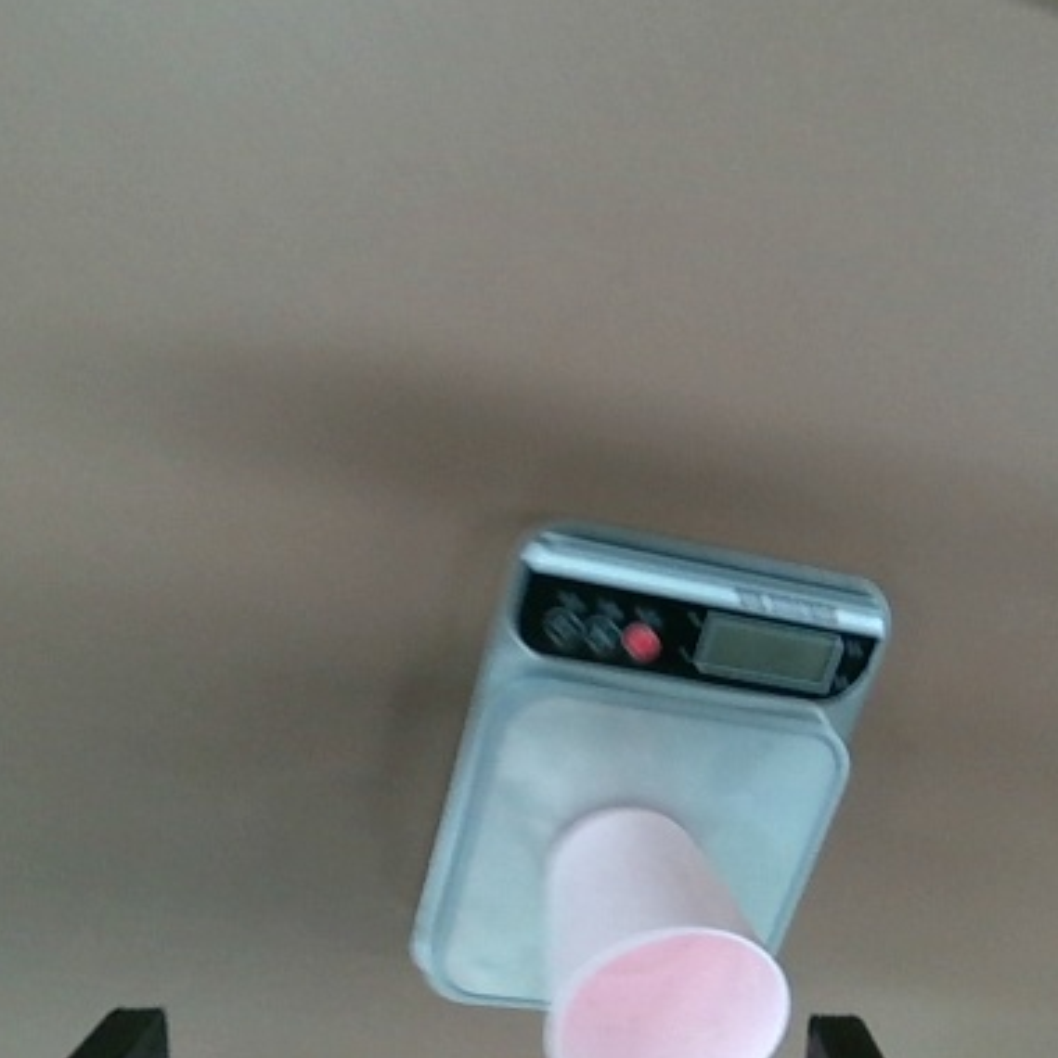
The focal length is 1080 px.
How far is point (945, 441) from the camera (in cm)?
39.3
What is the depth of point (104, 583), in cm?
36.5
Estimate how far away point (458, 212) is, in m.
0.334
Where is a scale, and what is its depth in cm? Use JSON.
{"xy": [683, 680], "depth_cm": 39.3}
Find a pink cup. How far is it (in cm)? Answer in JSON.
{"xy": [672, 1006], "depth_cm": 33.3}
